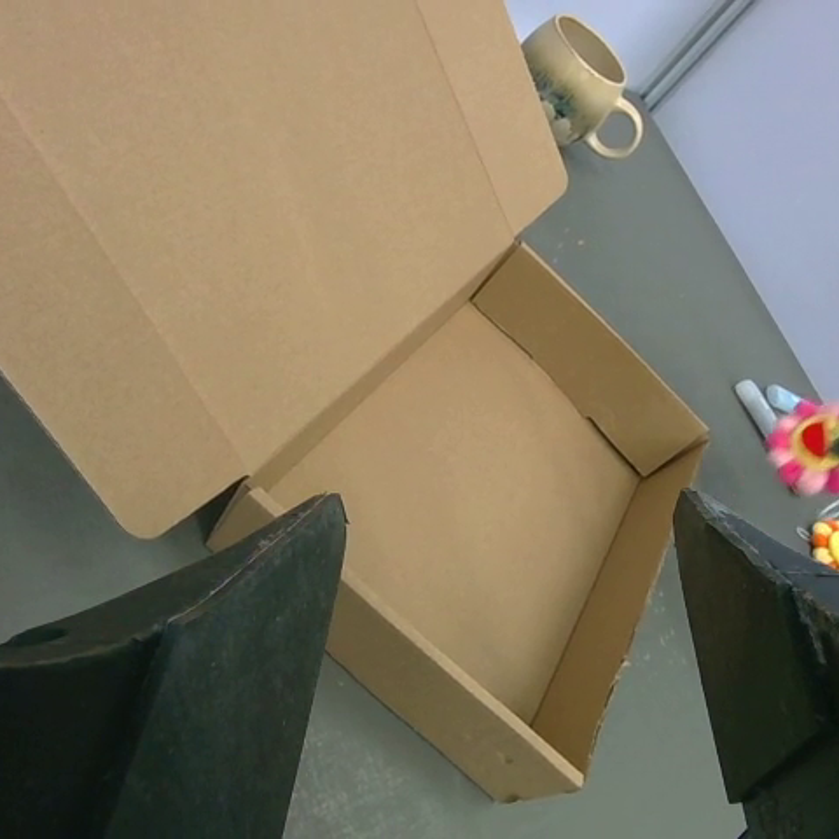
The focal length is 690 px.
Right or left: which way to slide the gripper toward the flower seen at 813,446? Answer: With the gripper as reference, the flower seen at 813,446 sits to the right.
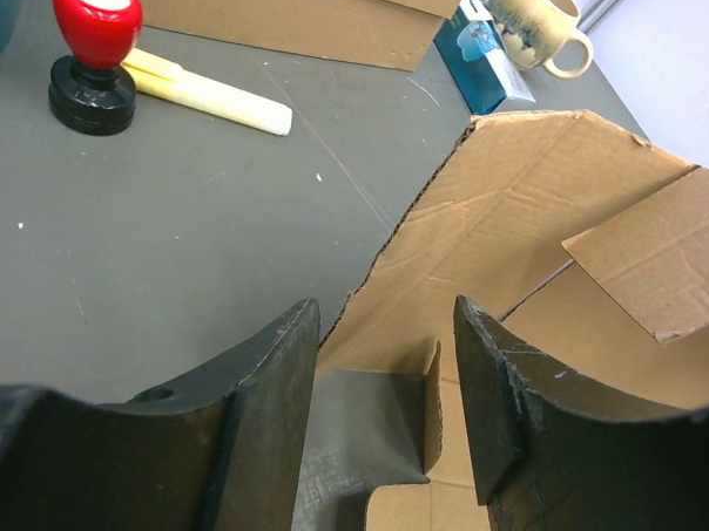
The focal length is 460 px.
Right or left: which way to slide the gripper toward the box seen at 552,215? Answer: With the gripper as reference, the box seen at 552,215 sits to the right.
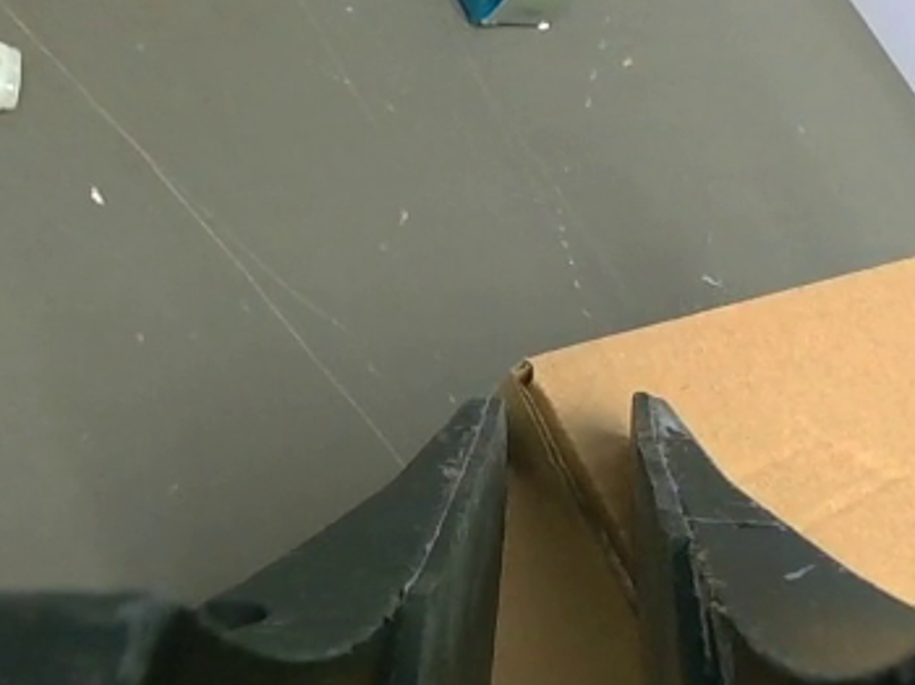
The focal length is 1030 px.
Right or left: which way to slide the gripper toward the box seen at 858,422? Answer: With the gripper as reference, the box seen at 858,422 sits to the right.
